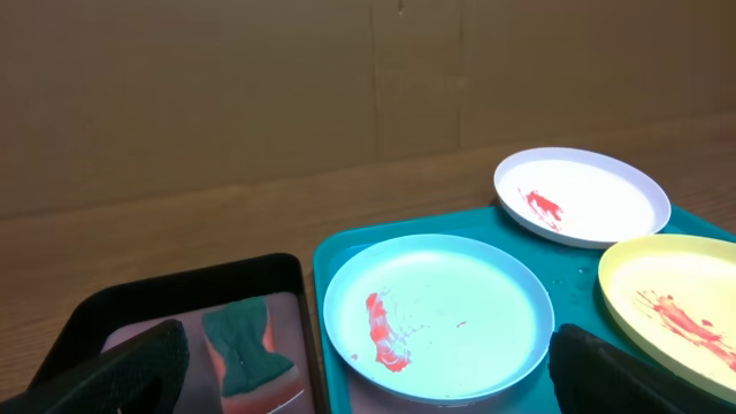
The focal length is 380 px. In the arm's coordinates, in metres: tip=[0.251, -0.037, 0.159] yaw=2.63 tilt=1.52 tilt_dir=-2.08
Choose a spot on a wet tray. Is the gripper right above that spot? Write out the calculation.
Wet tray: at (564, 265)
Spot straight below the gripper: below the picture
Gap right in the picture ≈ 0.186 m
Gap up in the picture ≈ 0.227 m
Picture right, in the arm's axes = (cos(yaw), sin(yaw)) = (cos(2.63), sin(2.63)) = (-0.872, 0.490)
Picture up, in the arm's axes = (-sin(yaw), cos(yaw)) = (-0.490, -0.872)
Move = gap right × picture right + gap up × picture up = 0.186 × (-0.872, 0.490) + 0.227 × (-0.490, -0.872) = (-0.273, -0.107) m
Target = tip + move = (0.251, -0.037) + (-0.273, -0.107) = (-0.022, -0.144) m
Distance to move = √((-0.273)² + (-0.107)²) = 0.293 m
Lined up (within 0.02 m)? 0.293 ≥ 0.02, so no
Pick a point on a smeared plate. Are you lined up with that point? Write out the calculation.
Smeared plate: at (576, 194)
Spot straight below the gripper: below the picture
Gap right in the picture ≈ 0.248 m
Gap up in the picture ≈ 0.339 m
Picture right, in the arm's axes = (cos(yaw), sin(yaw)) = (cos(2.63), sin(2.63)) = (-0.872, 0.490)
Picture up, in the arm's axes = (-sin(yaw), cos(yaw)) = (-0.490, -0.872)
Move = gap right × picture right + gap up × picture up = 0.248 × (-0.872, 0.490) + 0.339 × (-0.490, -0.872) = (-0.382, -0.174) m
Target = tip + move = (0.251, -0.037) + (-0.382, -0.174) = (-0.131, -0.211) m
Distance to move = √((-0.382)² + (-0.174)²) = 0.420 m
Lined up (within 0.02 m)? 0.420 ≥ 0.02, so no
